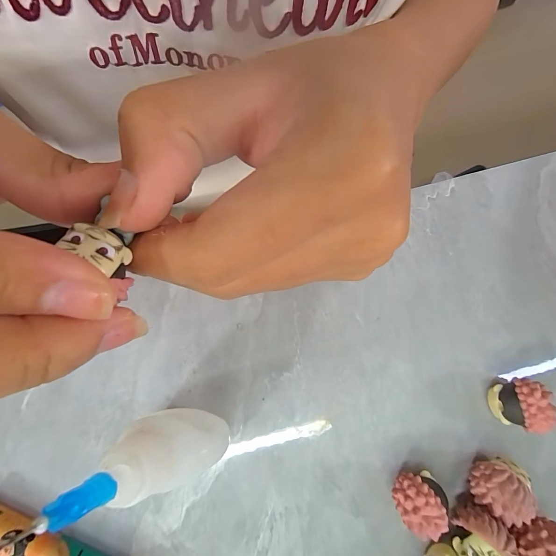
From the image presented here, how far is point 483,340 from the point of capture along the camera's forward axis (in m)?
0.142

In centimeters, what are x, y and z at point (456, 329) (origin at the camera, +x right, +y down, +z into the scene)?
(8.2, 2.3, 14.3)

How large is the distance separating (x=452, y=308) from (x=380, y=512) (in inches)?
3.61

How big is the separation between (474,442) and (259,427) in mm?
91

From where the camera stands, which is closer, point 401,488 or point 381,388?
point 401,488

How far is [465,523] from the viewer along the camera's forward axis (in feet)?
0.370

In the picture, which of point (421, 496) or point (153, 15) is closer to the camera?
point (421, 496)

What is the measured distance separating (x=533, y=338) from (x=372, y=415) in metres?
0.082

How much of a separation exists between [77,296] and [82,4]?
15.8cm

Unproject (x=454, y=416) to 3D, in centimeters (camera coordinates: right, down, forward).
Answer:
(7.6, 6.0, 13.4)

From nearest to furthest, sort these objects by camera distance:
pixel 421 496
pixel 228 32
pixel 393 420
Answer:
1. pixel 421 496
2. pixel 393 420
3. pixel 228 32

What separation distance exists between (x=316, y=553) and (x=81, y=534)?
9.4 cm

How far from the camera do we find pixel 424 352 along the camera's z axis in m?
0.142

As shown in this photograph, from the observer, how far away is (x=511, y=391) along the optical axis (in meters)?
0.125

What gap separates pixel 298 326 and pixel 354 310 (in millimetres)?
28

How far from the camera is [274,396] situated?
13.9 cm

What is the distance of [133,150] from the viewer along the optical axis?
6.8 centimetres

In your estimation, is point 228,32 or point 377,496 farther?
point 228,32

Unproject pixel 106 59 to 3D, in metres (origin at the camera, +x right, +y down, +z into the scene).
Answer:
(-0.089, -0.114, 0.162)

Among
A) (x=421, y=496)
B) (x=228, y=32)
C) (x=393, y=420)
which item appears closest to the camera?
(x=421, y=496)

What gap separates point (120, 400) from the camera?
0.462ft

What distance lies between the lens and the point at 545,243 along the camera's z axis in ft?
0.506

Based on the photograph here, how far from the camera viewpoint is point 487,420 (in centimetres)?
13.3
